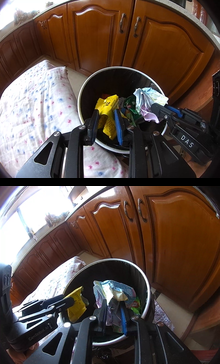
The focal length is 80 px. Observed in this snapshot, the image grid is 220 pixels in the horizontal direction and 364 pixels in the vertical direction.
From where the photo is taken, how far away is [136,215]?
27.4 centimetres

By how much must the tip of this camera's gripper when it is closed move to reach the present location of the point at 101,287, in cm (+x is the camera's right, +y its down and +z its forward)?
(-1.8, -2.5, 0.2)

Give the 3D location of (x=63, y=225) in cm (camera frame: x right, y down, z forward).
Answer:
(-81.6, -92.3, 103.0)

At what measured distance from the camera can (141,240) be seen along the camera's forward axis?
1.219 ft

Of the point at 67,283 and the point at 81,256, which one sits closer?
the point at 67,283

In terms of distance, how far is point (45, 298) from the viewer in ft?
0.849

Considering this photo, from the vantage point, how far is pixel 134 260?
552mm

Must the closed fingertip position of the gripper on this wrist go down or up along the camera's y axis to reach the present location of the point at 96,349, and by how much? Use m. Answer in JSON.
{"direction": "down", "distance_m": 0.096}

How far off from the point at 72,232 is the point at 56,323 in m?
1.531

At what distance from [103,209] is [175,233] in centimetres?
41.1

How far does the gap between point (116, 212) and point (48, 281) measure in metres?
0.485

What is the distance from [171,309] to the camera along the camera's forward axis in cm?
46.9

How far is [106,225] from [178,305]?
0.765 meters

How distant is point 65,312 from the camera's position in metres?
0.163

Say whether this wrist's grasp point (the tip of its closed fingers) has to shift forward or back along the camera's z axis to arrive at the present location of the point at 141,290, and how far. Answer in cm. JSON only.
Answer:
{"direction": "forward", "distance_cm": 4.8}

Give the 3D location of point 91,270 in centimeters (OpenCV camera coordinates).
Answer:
(-5.8, -2.7, 23.3)

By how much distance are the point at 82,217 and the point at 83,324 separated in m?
0.843

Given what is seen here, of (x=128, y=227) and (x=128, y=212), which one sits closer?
(x=128, y=212)

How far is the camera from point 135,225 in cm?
32.6

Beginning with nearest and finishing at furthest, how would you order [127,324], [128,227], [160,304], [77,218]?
1. [127,324]
2. [128,227]
3. [160,304]
4. [77,218]

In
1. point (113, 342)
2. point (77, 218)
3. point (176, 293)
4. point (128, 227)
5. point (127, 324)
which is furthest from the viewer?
point (77, 218)

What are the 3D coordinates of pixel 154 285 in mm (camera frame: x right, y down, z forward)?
(307, 37, 563)

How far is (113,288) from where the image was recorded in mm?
122

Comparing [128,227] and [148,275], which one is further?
[148,275]

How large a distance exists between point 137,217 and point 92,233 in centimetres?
55.3

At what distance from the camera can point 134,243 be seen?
426 millimetres

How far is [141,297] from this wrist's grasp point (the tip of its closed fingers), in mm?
100
